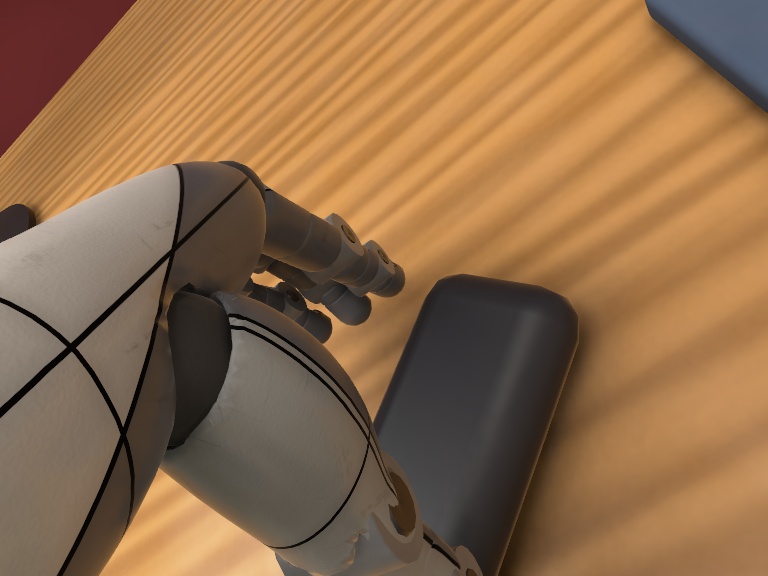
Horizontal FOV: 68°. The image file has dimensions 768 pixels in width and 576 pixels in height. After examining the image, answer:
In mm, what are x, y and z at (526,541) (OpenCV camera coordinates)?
(46, 82, 184)

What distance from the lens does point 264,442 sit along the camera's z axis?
86 millimetres

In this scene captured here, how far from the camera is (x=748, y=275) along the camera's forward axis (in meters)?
0.179

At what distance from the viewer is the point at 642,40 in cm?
24.4

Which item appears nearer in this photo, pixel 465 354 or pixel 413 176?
pixel 465 354

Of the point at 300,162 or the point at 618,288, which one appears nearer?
the point at 618,288

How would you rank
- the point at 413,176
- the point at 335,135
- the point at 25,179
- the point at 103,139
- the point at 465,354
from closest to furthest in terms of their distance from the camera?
the point at 465,354 → the point at 413,176 → the point at 335,135 → the point at 103,139 → the point at 25,179

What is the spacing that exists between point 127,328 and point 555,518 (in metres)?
0.156

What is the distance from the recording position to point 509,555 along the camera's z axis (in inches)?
7.29

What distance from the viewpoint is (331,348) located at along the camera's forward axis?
0.905 feet

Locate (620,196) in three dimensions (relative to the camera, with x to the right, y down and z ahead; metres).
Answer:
(0.090, -0.035, 0.218)

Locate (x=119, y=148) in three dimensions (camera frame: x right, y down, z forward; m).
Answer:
(-0.274, -0.144, 0.590)

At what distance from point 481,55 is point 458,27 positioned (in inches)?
1.41

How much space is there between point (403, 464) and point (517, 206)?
0.121 m

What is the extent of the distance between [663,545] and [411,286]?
0.464 feet

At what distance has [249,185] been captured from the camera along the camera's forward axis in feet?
0.417

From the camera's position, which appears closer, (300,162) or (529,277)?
(529,277)

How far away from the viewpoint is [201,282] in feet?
0.304

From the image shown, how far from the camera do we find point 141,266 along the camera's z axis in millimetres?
82

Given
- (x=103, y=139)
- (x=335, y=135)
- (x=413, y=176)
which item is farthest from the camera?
(x=103, y=139)

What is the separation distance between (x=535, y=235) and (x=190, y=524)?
0.704 ft

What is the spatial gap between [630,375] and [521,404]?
0.131ft

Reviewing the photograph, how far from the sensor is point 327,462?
9.3 centimetres
